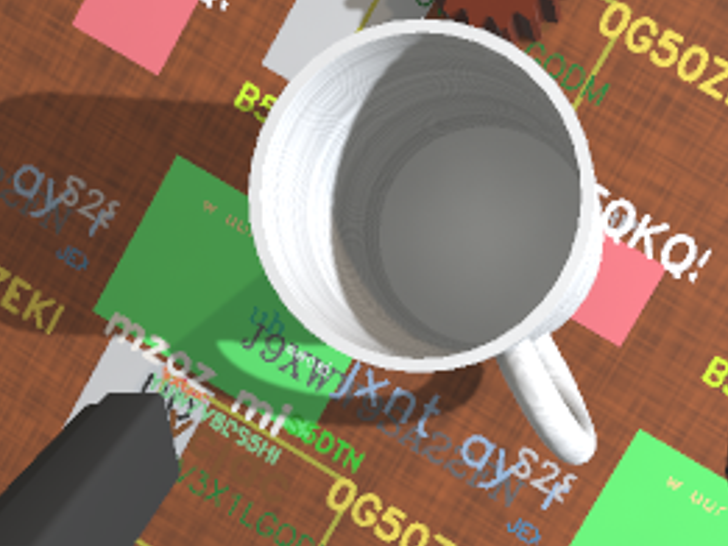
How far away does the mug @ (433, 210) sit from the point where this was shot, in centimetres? 29.2 centimetres.
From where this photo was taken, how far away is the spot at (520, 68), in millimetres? 191 millimetres.
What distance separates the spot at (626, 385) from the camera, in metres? 0.273 metres.
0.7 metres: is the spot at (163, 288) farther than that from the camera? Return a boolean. False
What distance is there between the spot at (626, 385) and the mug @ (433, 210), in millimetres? 89 millimetres.
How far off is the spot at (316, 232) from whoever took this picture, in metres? 0.239 metres.
